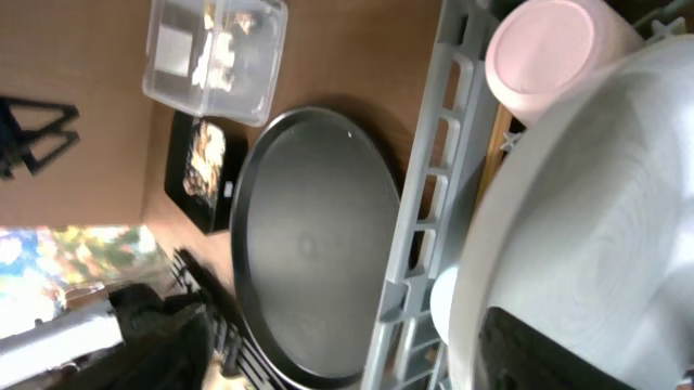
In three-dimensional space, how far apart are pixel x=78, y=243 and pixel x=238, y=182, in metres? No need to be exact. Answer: about 2.40 metres
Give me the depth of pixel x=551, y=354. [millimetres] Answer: about 67 millimetres
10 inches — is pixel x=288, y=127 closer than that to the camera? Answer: no
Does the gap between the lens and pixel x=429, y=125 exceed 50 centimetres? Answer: no
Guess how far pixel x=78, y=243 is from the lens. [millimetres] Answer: about 2333 millimetres
